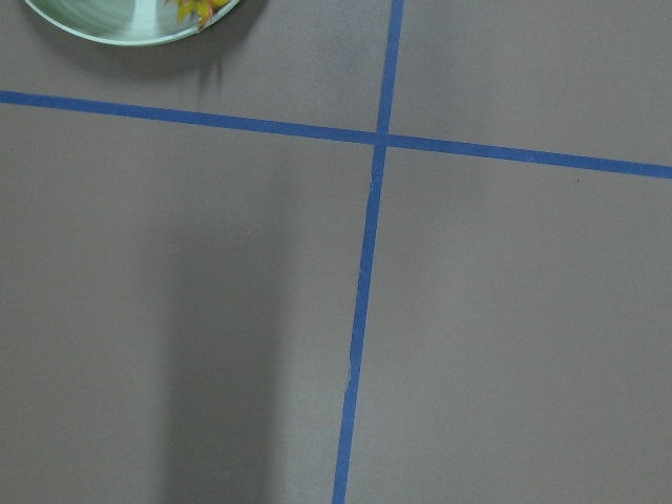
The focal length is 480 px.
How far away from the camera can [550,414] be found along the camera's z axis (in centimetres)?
39.9

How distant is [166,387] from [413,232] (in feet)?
0.79

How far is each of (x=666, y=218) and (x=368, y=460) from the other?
1.048 feet

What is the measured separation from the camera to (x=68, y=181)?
401 mm

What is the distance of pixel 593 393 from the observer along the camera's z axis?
40.0cm

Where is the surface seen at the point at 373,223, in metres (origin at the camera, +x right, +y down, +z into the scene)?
(0.031, -0.023, 0.402)

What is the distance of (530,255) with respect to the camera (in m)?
0.40

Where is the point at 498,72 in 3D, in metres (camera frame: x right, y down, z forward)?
(0.136, -0.149, 0.407)

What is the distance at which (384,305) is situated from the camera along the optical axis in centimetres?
40.0

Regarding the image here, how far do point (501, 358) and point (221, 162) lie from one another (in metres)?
0.28

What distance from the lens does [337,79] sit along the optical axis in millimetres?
405

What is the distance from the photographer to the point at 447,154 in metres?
0.40

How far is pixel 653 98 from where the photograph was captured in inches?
16.03

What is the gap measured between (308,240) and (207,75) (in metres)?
0.16

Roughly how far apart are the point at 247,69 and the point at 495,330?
29.9 cm

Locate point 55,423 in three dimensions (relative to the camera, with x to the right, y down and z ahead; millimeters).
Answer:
(-230, 142, 395)

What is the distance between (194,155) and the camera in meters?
0.40

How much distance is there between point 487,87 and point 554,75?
2.28 inches
